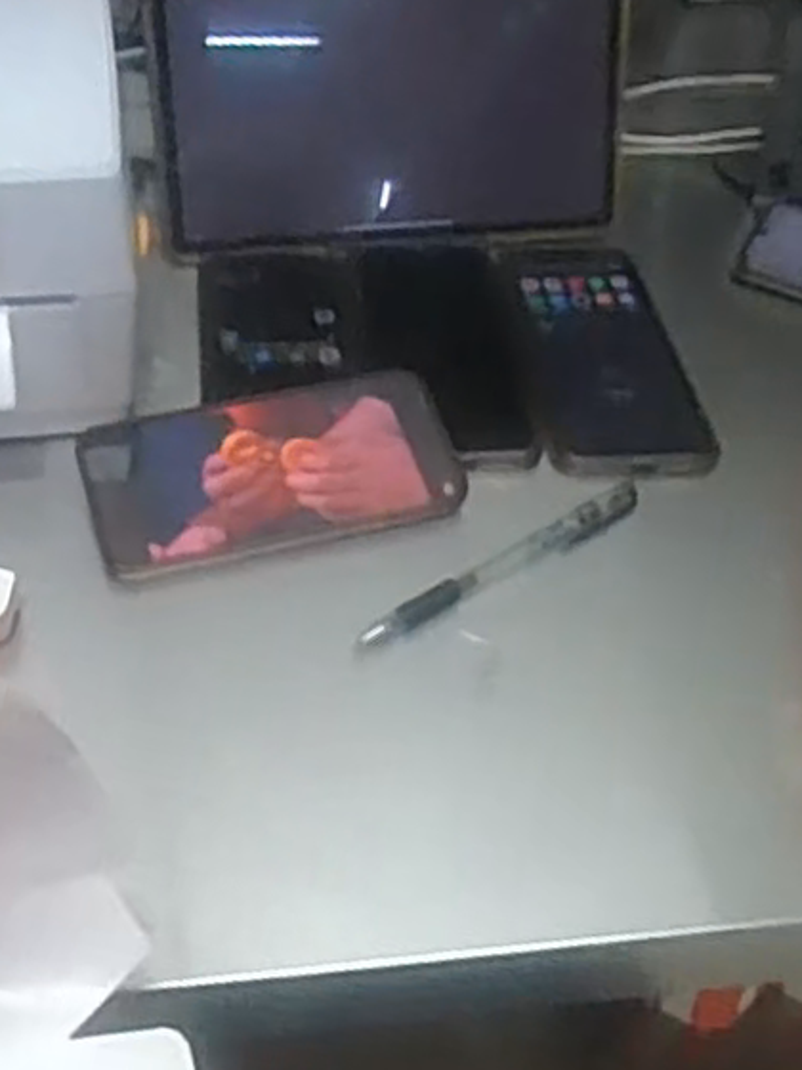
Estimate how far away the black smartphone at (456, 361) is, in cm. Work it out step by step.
Edge pixels: (413, 248), (473, 467)
Physical size across the view ≈ 11.1 cm
Apparent size = √((473 - 413)² + (467 - 248)²) = 227 px
Focal length ≈ 1320 px
Distance from the camera = focal length · physical size / apparent size = 1320 · 11.1 / 227 = 64.5 cm
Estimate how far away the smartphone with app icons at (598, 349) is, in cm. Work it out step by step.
Edge pixels: (577, 248), (639, 475)
Physical size across the view ≈ 11.8 cm
Apparent size = √((639 - 577)² + (475 - 248)²) = 235 px
Distance from the camera = focal length · physical size / apparent size = 1320 · 11.8 / 235 = 66.3 cm
